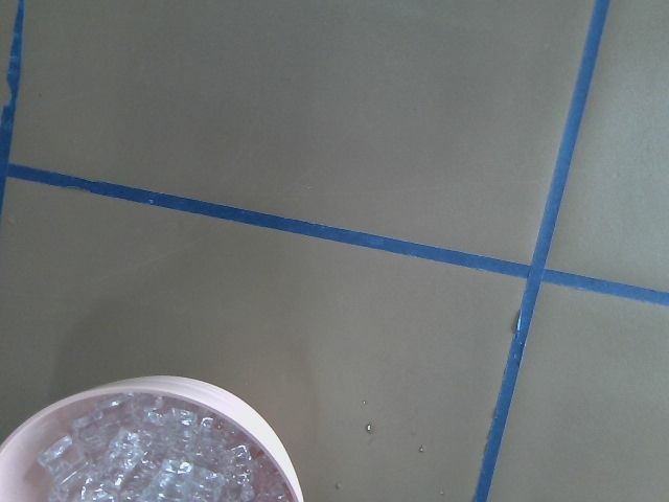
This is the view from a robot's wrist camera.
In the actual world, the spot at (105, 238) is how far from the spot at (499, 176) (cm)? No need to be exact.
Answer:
Around 30 cm.
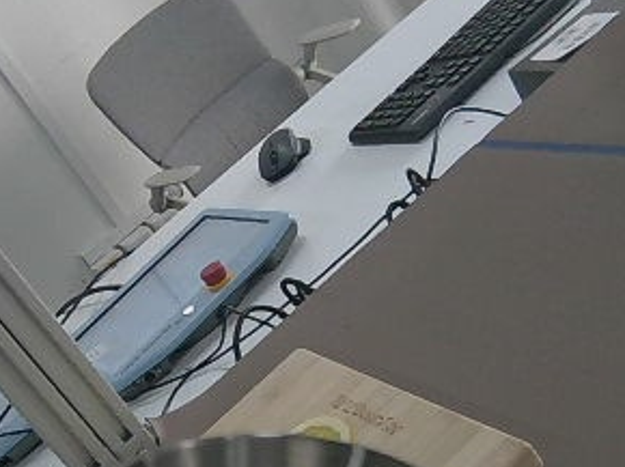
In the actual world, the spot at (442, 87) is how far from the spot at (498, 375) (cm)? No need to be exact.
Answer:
Around 73 cm.
